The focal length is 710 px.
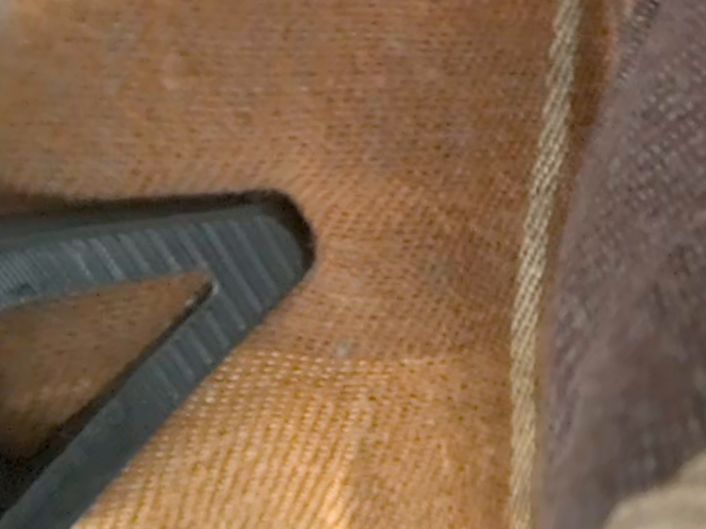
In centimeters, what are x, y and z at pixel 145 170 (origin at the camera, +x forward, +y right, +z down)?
(12.9, -3.0, -1.5)

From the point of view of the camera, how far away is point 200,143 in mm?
129

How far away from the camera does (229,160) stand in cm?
12.8

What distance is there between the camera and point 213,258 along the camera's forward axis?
125mm

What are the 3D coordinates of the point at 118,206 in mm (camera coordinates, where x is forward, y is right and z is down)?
(128, -33, -10)

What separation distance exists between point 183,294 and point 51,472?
0.089ft

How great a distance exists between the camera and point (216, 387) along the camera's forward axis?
0.134 meters

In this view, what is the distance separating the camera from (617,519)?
0.216ft

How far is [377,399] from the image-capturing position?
4.92 inches

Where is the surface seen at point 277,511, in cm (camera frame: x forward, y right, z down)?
(13.3, -0.9, 3.5)

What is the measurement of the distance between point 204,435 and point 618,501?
82mm

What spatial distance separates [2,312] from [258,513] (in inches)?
1.84

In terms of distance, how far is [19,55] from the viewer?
0.131 m

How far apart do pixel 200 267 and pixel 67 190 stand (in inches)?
0.86

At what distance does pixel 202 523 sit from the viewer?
0.137 metres

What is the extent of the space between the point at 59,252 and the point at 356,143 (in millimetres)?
41

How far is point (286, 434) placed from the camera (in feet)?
0.429
